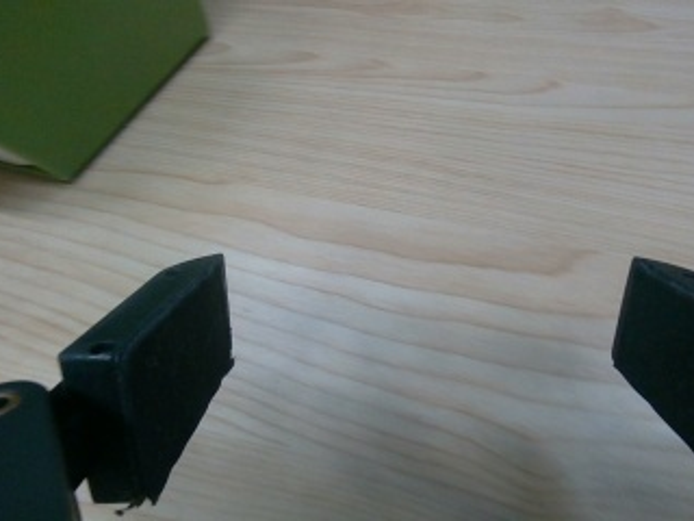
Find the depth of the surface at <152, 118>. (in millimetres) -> 218 mm or so.
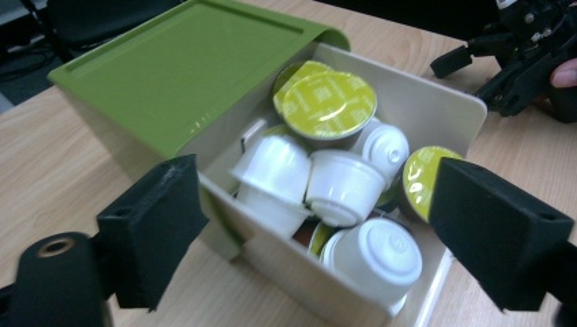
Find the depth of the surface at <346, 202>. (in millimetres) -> 163 mm or so.
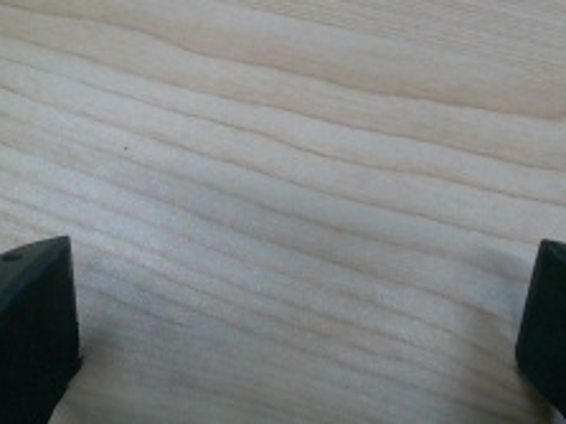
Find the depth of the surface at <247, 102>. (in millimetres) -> 130 mm or so.
